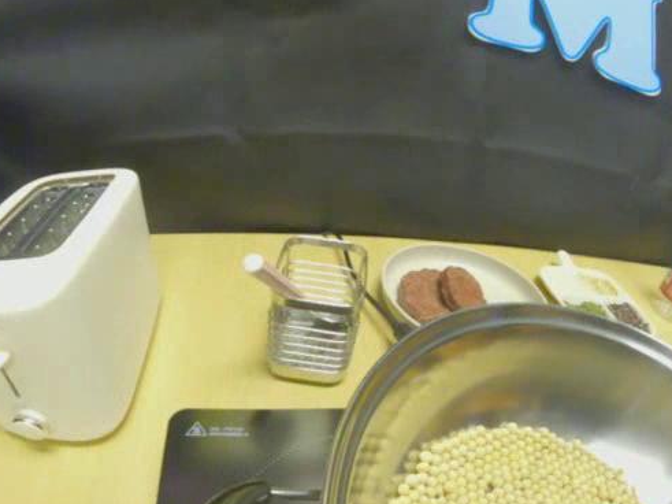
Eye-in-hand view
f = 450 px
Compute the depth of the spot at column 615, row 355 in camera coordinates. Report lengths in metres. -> 0.230
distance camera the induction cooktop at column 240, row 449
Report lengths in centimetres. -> 26.1
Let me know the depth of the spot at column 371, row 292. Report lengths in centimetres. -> 52.5
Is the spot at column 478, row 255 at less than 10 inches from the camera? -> Nope
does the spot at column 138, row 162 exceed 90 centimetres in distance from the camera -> Nope
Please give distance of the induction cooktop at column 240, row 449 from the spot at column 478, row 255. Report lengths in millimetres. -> 451
